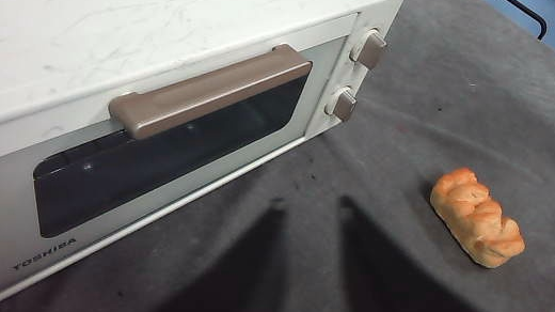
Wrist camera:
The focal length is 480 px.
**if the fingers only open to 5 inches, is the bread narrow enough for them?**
yes

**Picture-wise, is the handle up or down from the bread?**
up

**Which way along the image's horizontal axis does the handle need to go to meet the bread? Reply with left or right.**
right

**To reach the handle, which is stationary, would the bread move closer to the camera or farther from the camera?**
closer

